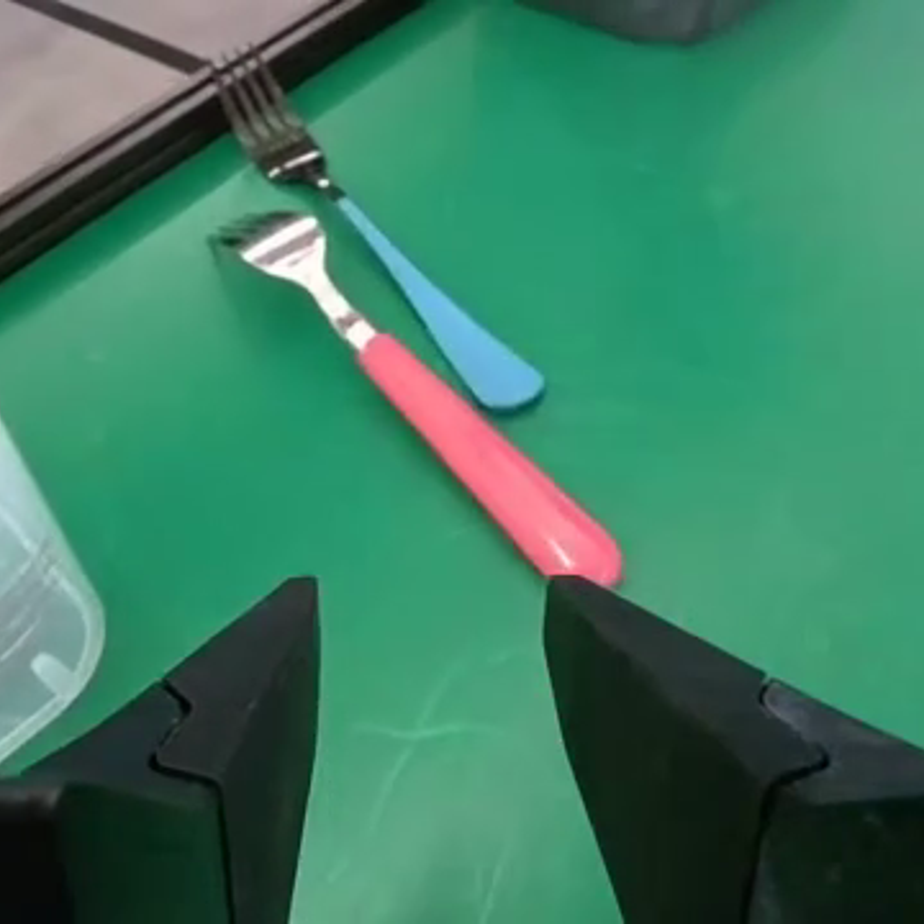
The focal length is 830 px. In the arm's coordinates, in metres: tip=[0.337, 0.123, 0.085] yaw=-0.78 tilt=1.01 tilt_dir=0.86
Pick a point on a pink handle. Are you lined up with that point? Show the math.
Pink handle: at (558, 535)
Spot straight below the gripper: (447, 811)
Error right in the picture: about 0.031 m
Error up in the picture: about 0.062 m
Picture right, in the arm's axes = (cos(yaw), sin(yaw)) = (cos(-0.78), sin(-0.78)) = (0.711, -0.703)
Picture up, in the arm's axes = (-sin(yaw), cos(yaw)) = (0.703, 0.711)
Move = error right * picture right + error up * picture up = 0.031 * (0.711, -0.703) + 0.062 * (0.703, 0.711) = (0.066, 0.022) m
New position = tip + move = (0.337, 0.123) + (0.066, 0.022) = (0.403, 0.145) m
Distance to move = sqrt(0.066^2 + 0.022^2) = 0.070 m
Lined up (within 0.02 m)? 0.070 >= 0.02, so no
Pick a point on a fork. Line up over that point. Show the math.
Fork: at (499, 376)
Spot straight below the gripper: (447, 811)
Error right in the picture: about 0.023 m
Error up in the picture: about 0.121 m
Picture right, in the arm's axes = (cos(yaw), sin(yaw)) = (cos(-0.78), sin(-0.78)) = (0.711, -0.703)
Picture up, in the arm's axes = (-sin(yaw), cos(yaw)) = (0.703, 0.711)
Move = error right * picture right + error up * picture up = 0.023 * (0.711, -0.703) + 0.121 * (0.703, 0.711) = (0.101, 0.070) m
New position = tip + move = (0.337, 0.123) + (0.101, 0.070) = (0.438, 0.193) m
Distance to move = sqrt(0.101^2 + 0.070^2) = 0.123 m
Already lined up (within 0.02 m)? 0.123 >= 0.02, so no
